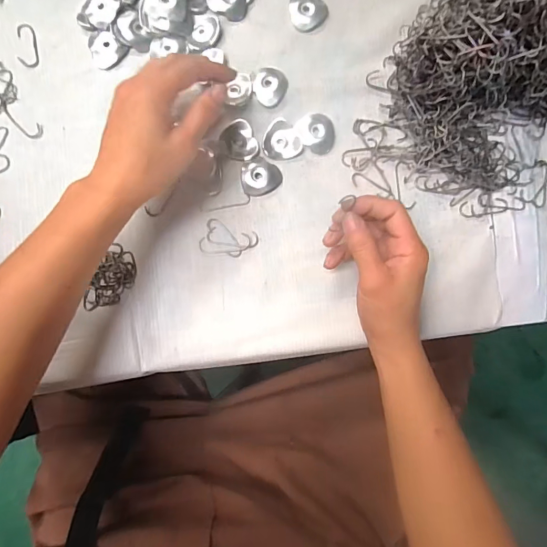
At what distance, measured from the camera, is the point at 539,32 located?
0.934 ft

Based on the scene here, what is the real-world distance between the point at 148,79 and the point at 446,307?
0.304 m

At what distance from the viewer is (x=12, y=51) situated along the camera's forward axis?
37.2 centimetres

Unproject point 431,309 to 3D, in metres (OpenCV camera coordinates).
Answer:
(0.144, 0.032, 0.360)

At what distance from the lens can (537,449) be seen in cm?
112.7

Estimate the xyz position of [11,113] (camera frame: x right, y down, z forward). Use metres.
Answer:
(-0.239, -0.147, 0.371)

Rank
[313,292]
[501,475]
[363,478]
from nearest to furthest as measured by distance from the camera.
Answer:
[313,292]
[363,478]
[501,475]

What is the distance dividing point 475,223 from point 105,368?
0.357 metres

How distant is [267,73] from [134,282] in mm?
227

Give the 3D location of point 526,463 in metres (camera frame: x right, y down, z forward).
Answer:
(0.710, 0.530, 1.117)

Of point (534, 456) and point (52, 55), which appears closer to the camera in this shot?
point (52, 55)

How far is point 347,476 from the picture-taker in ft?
1.417

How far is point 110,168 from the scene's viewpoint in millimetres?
281

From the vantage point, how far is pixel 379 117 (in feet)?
1.207

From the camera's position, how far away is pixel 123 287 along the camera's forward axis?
1.190 feet

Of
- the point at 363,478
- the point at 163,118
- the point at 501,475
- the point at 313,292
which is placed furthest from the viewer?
the point at 501,475

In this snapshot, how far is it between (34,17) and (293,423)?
0.483 metres

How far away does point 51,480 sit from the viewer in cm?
42.3

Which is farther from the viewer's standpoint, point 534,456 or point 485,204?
point 534,456

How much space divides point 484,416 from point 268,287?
104.4cm

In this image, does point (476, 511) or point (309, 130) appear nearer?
point (476, 511)

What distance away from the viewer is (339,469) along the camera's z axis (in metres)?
0.434

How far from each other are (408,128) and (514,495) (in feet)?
3.830
